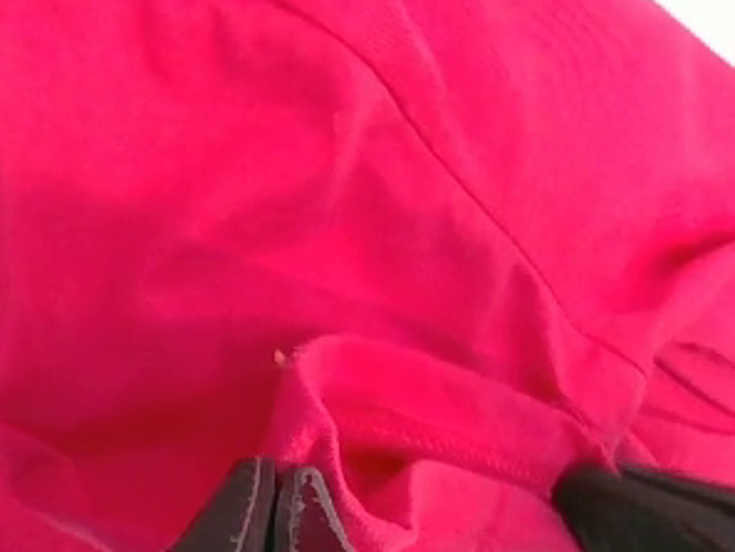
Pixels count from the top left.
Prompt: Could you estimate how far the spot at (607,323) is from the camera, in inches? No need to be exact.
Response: ~10 inches

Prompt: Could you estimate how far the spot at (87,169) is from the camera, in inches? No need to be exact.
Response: ~7 inches

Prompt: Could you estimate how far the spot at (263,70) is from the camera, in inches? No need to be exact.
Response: ~8 inches

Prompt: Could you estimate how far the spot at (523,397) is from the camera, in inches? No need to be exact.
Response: ~10 inches

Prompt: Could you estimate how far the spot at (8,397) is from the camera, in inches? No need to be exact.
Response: ~7 inches

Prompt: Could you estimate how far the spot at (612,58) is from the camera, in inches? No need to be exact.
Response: ~10 inches

